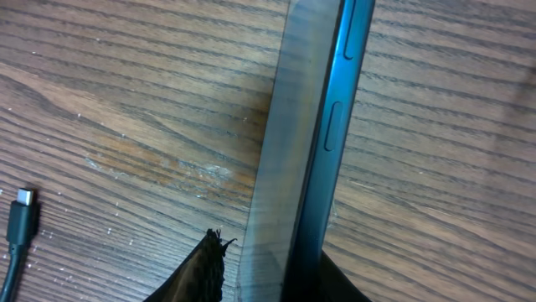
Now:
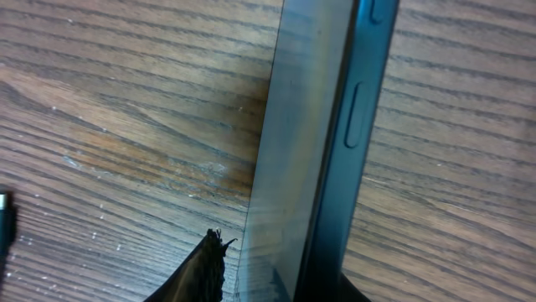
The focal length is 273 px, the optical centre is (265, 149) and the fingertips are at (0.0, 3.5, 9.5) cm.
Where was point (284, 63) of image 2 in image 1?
[283, 81]
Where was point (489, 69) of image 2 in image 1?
[463, 89]
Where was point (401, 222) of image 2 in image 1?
[387, 224]
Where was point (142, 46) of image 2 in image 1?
[160, 62]
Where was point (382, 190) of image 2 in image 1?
[370, 195]
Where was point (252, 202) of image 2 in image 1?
[253, 203]
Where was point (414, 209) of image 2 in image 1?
[398, 212]
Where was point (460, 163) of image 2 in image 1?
[439, 171]
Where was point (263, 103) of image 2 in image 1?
[265, 115]
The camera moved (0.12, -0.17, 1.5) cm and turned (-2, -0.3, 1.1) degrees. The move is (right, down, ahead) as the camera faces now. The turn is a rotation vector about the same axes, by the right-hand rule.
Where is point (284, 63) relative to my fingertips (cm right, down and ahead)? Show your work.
Same point in image 1: (283, 81)
Lens distortion: small
With the camera's turn undone = (283, 81) rotated by (2, 0.3, -1.1) degrees = (283, 70)
Parallax in y = 70 − 63 = 7 px, too small to triangulate
Depth ≈ 10.1 cm
Right of the camera = (x − centre x) × depth / focal length = (284 − 265) × 10.1 / 273 = 0.7 cm
Down from the camera = (y − centre y) × depth / focal length = (63 − 149) × 10.1 / 273 = -3.2 cm
Offset = (right, down, depth) − fingertips = (0.7, -3.2, 10.1) − (0.0, 3.5, 9.5) = (0.7, -6.7, 0.6) cm
Is that point where the fingertips would close? no
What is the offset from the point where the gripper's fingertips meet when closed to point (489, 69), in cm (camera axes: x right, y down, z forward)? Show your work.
Same point in image 1: (463, 89)
Lens distortion: small
With the camera's turn undone = (463, 89) rotated by (2, 0.3, -1.1) degrees = (466, 75)
Parallax in x = 466 − 489 = -23 px
Pixels from centre = 466 − 265 = 201 px
Depth = (focal length × move right − pixels from centre × move ahead) / parallax = (273 × 0.12 − 201 × 1.5) / (-23) = (32.76 − 301.5) / (-23) = -268.74 / (-23) = 11.7 cm
Right of the camera = (x − centre x) × depth / focal length = (489 − 265) × 11.7 / 273 = 9.6 cm
Down from the camera = (y − centre y) × depth / focal length = (69 − 149) × 11.7 / 273 = -3.4 cm
Offset = (right, down, depth) − fingertips = (9.6, -3.4, 11.7) − (0.0, 3.5, 9.5) = (9.6, -6.9, 2.2) cm
Is that point where the fingertips would close? no
